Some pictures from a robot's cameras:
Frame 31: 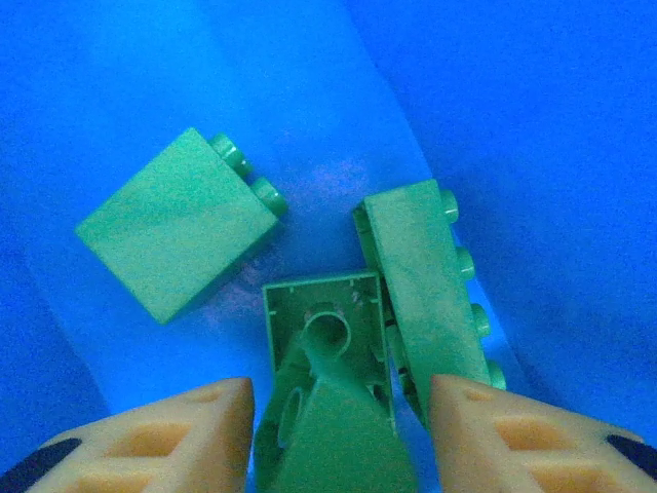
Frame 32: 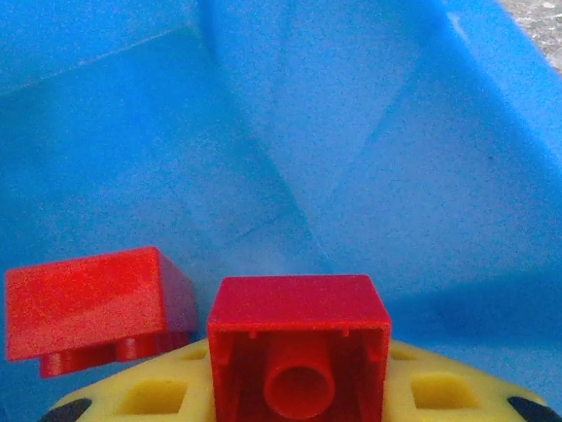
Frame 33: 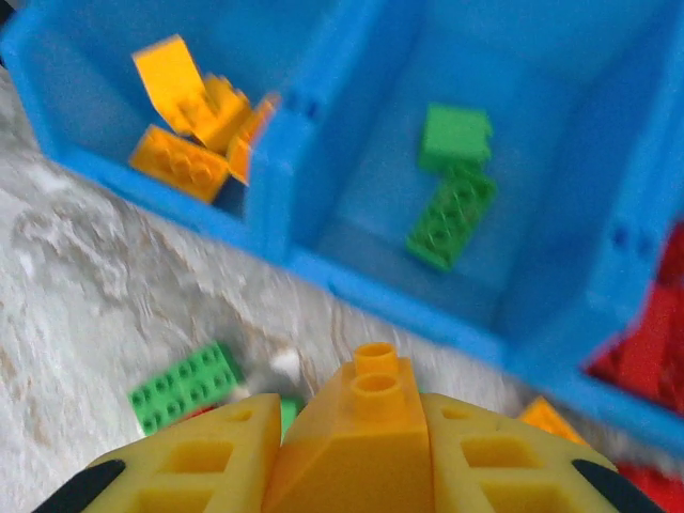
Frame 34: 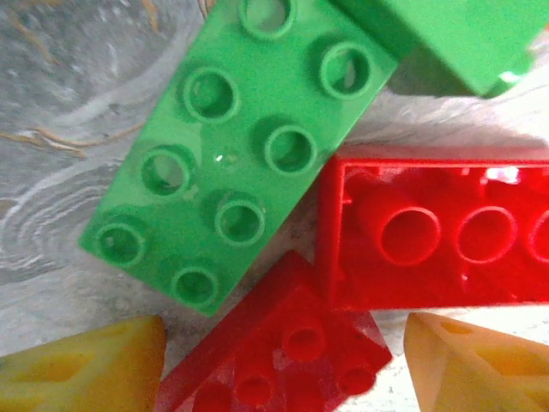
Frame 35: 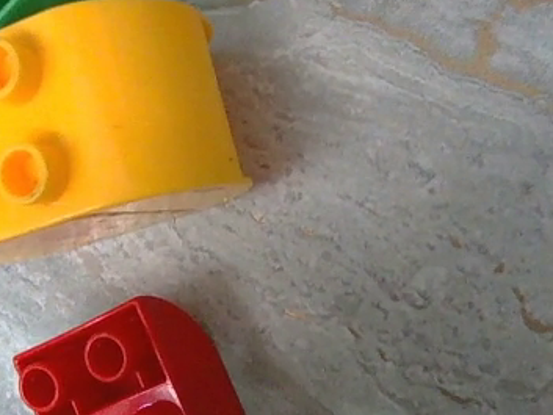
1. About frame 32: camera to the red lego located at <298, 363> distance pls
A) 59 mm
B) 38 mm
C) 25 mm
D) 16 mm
A)
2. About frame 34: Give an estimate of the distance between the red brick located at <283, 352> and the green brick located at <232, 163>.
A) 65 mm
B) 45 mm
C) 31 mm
B)
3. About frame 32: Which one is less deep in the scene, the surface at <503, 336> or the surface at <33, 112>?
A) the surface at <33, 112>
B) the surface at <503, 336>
B)
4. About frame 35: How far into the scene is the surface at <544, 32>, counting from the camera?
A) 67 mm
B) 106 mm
B)
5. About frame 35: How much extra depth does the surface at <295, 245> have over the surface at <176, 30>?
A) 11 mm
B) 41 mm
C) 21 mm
C)
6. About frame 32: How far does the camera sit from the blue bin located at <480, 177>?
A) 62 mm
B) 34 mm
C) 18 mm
A)
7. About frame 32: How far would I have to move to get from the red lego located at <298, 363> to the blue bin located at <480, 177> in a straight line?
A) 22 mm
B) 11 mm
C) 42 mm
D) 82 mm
C)
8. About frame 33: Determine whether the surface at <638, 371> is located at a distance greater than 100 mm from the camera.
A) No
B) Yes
B)
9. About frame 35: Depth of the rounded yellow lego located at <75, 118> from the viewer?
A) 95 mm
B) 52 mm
A)
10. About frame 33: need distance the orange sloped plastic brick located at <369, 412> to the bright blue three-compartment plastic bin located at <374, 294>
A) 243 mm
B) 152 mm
B)
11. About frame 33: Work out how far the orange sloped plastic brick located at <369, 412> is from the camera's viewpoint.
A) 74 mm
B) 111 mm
A)
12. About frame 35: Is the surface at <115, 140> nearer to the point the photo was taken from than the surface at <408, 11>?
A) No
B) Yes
B)
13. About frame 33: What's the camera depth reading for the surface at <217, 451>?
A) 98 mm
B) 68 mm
B)
